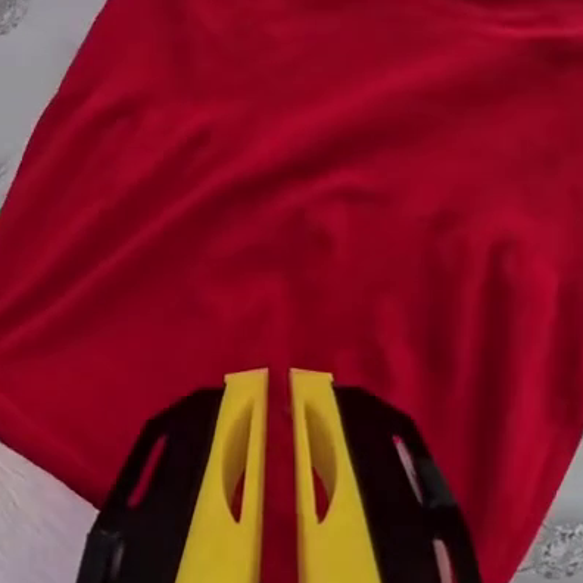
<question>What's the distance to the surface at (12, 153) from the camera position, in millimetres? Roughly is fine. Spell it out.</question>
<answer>Two hundred eighty-four millimetres</answer>
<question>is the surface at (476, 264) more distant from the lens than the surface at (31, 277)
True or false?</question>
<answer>False</answer>
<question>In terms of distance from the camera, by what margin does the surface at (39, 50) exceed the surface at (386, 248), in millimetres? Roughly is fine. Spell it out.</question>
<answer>Fifty-seven millimetres</answer>
